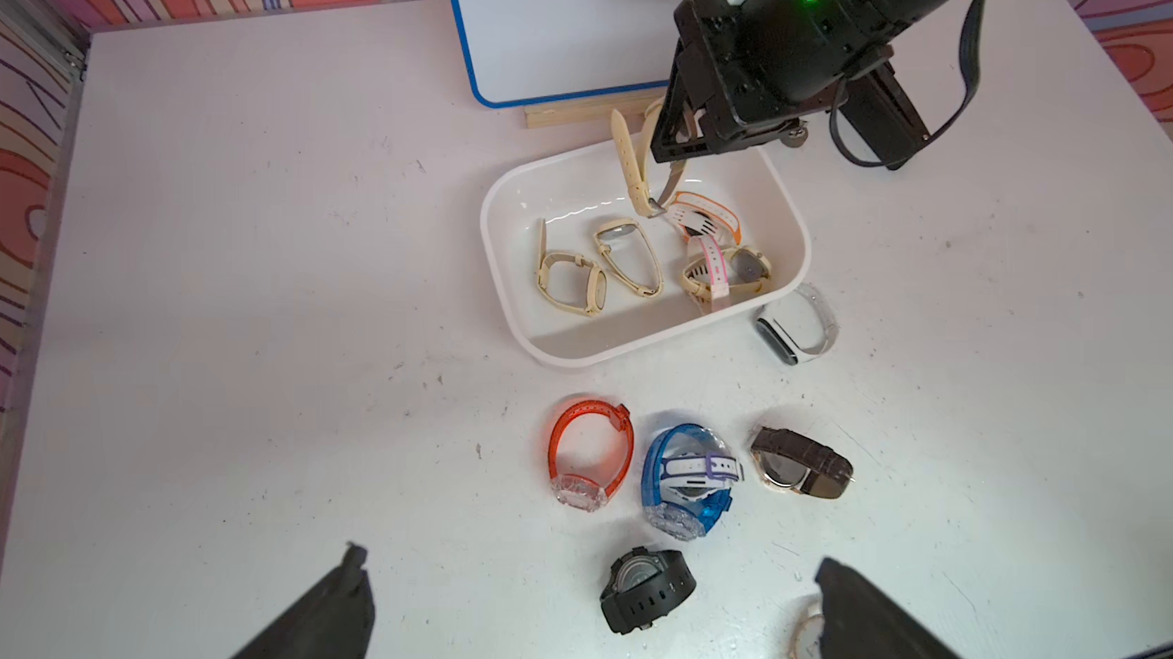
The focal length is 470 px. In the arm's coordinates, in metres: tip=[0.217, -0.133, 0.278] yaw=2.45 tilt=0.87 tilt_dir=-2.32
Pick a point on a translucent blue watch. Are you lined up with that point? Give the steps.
Translucent blue watch: at (685, 482)
Going straight down, the gripper lands at: (563, 553)
Offset right in the image ≈ 0.085 m
Offset up in the image ≈ 0.043 m
Image right, in the arm's axes = (cos(yaw), sin(yaw)) = (cos(2.45), sin(2.45)) = (-0.770, 0.638)
Image up, in the arm's axes = (-sin(yaw), cos(yaw)) = (-0.638, -0.770)
Move = offset right × image right + offset up × image up = 0.085 × (-0.770, 0.638) + 0.043 × (-0.638, -0.770) = (-0.093, 0.021) m
Goal = tip + move = (0.217, -0.133) + (-0.093, 0.021) = (0.124, -0.112) m
Length of the move = √((-0.093)² + 0.021²) = 0.095 m
Lined up (within 0.02 m)? 0.095 ≥ 0.02, so no
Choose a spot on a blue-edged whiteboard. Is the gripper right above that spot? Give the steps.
Blue-edged whiteboard: at (553, 1)
Going straight down, the gripper lands at: (563, 553)
Offset right in the image ≈ -0.017 m
Offset up in the image ≈ 0.374 m
Image right, in the arm's axes = (cos(yaw), sin(yaw)) = (cos(2.45), sin(2.45)) = (-0.770, 0.638)
Image up, in the arm's axes = (-sin(yaw), cos(yaw)) = (-0.638, -0.770)
Move = offset right × image right + offset up × image up = -0.017 × (-0.770, 0.638) + 0.374 × (-0.638, -0.770) = (-0.226, -0.299) m
Goal = tip + move = (0.217, -0.133) + (-0.226, -0.299) = (-0.009, -0.432) m
Length of the move = √((-0.226)² + (-0.299)²) = 0.375 m
Lined up (within 0.02 m)? 0.375 ≥ 0.02, so no
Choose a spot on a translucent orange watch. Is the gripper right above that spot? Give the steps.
Translucent orange watch: at (590, 452)
Going straight down, the gripper lands at: (563, 553)
Offset right in the image ≈ 0.020 m
Offset up in the image ≈ 0.067 m
Image right, in the arm's axes = (cos(yaw), sin(yaw)) = (cos(2.45), sin(2.45)) = (-0.770, 0.638)
Image up, in the arm's axes = (-sin(yaw), cos(yaw)) = (-0.638, -0.770)
Move = offset right × image right + offset up × image up = 0.020 × (-0.770, 0.638) + 0.067 × (-0.638, -0.770) = (-0.058, -0.039) m
Goal = tip + move = (0.217, -0.133) + (-0.058, -0.039) = (0.159, -0.172) m
Length of the move = √((-0.058)² + (-0.039)²) = 0.070 m
Lined up (within 0.02 m)? 0.070 ≥ 0.02, so no
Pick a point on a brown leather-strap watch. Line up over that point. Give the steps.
Brown leather-strap watch: at (798, 471)
Going straight down, the gripper lands at: (563, 553)
Offset right in the image ≈ 0.175 m
Offset up in the image ≈ 0.052 m
Image right, in the arm's axes = (cos(yaw), sin(yaw)) = (cos(2.45), sin(2.45)) = (-0.770, 0.638)
Image up, in the arm's axes = (-sin(yaw), cos(yaw)) = (-0.638, -0.770)
Move = offset right × image right + offset up × image up = 0.175 × (-0.770, 0.638) + 0.052 × (-0.638, -0.770) = (-0.168, 0.072) m
Goal = tip + move = (0.217, -0.133) + (-0.168, 0.072) = (0.049, -0.061) m
Length of the move = √((-0.168)² + 0.072²) = 0.183 m
Already lined up (within 0.02 m)? 0.183 ≥ 0.02, so no
